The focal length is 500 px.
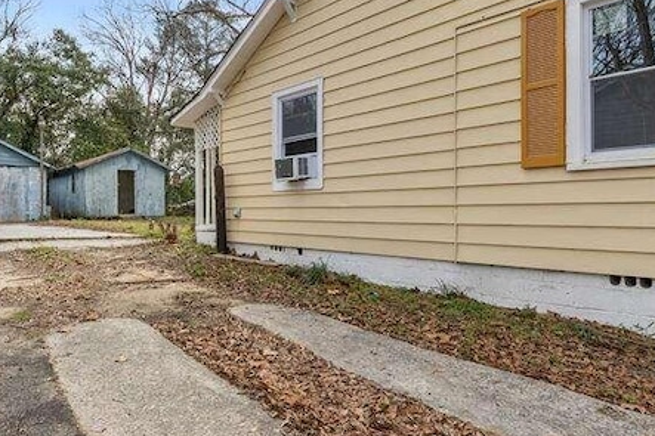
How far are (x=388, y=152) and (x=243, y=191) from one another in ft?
9.98

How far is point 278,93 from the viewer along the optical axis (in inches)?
285

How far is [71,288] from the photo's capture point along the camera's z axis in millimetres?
5168

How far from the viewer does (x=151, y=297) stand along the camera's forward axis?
480 centimetres

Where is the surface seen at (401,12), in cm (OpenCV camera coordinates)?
(79, -223, 555)

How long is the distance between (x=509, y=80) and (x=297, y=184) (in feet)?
10.2

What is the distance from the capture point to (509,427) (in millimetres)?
2385

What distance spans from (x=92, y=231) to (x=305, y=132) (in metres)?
9.01

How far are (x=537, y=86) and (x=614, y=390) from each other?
2560mm

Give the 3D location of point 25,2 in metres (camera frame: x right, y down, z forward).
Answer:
(-15.48, -11.07, 24.67)

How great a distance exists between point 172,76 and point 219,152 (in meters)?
20.7

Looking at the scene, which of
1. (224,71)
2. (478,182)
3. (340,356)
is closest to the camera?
(340,356)

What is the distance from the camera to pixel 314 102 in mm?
6777

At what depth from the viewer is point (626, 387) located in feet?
9.63

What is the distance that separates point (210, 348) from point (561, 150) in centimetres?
319

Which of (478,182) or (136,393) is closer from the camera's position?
(136,393)

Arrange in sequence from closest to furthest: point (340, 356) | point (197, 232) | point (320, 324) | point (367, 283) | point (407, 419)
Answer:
point (407, 419), point (340, 356), point (320, 324), point (367, 283), point (197, 232)

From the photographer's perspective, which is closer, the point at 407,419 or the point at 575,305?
the point at 407,419

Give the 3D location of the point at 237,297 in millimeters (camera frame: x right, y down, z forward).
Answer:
(-919, 808, 4988)

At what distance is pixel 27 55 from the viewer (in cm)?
2415

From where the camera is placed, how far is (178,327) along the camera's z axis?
12.5ft

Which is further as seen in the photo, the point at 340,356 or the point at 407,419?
the point at 340,356

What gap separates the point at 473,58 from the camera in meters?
4.88
